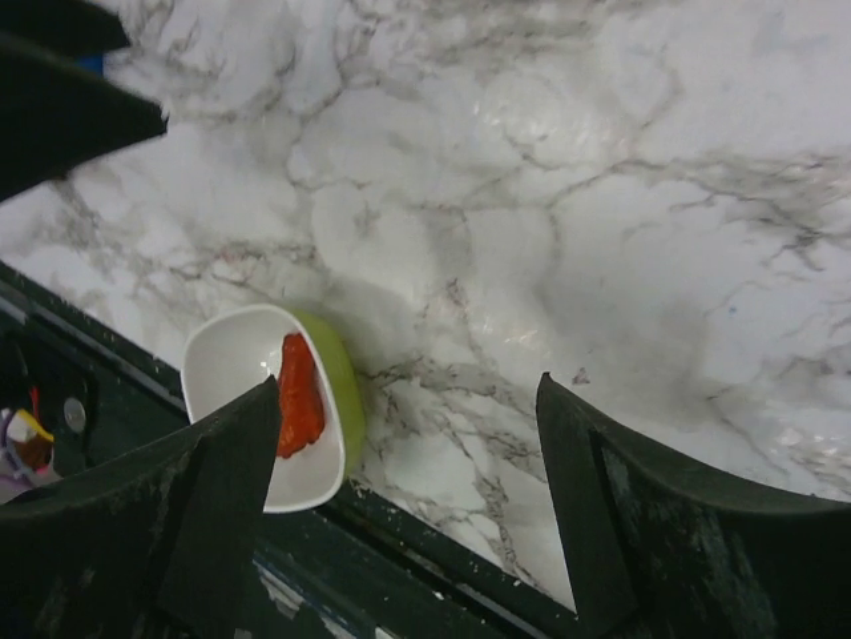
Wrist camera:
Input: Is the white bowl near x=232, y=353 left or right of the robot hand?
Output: left
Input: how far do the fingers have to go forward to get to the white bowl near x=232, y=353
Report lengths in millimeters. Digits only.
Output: 94
